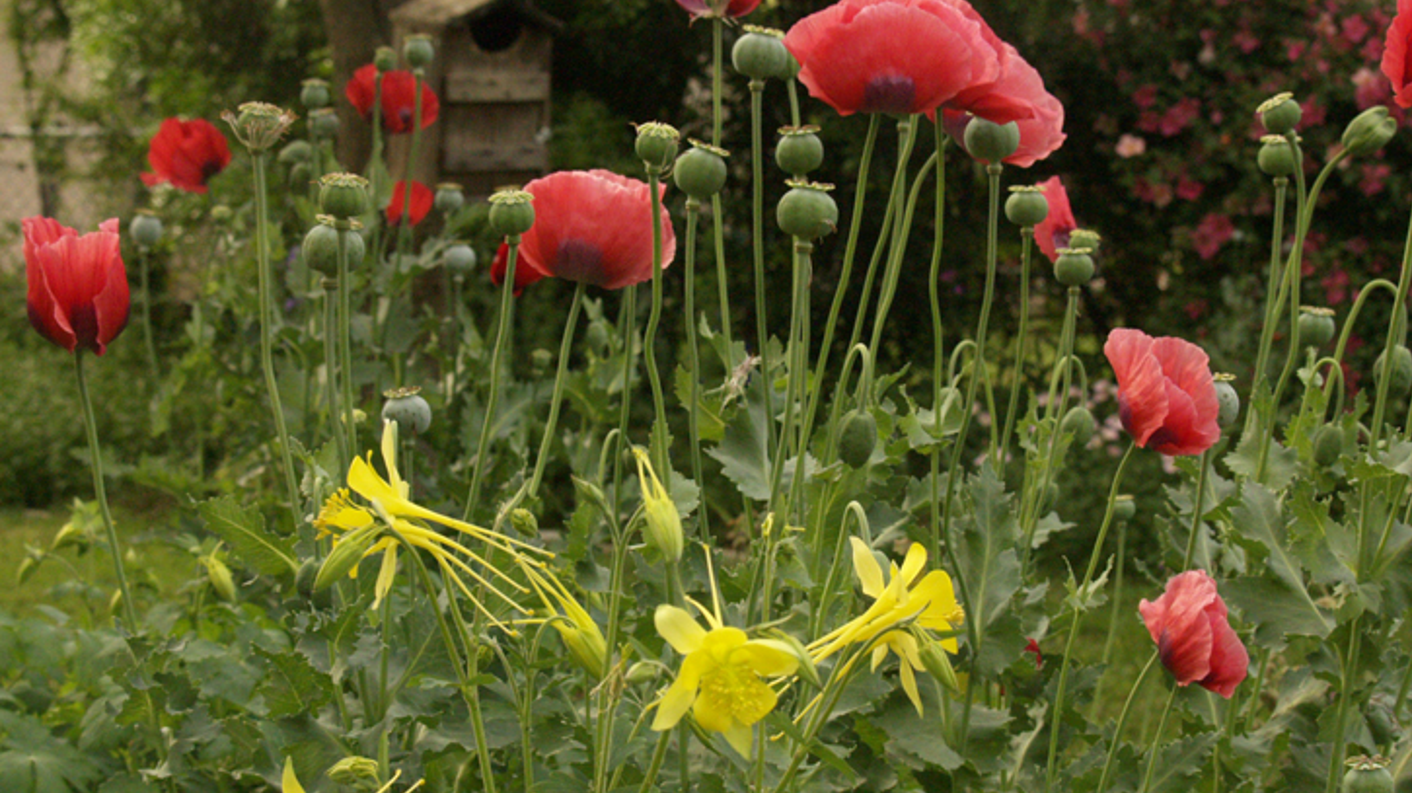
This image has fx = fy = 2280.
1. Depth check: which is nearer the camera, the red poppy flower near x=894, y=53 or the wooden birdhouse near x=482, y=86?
The red poppy flower.
